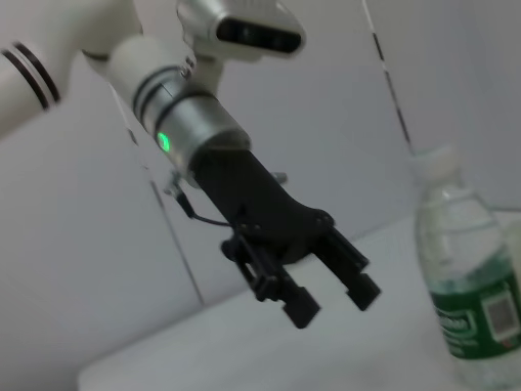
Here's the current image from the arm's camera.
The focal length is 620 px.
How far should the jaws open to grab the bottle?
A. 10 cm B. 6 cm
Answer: B. 6 cm
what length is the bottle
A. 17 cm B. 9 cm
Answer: A. 17 cm
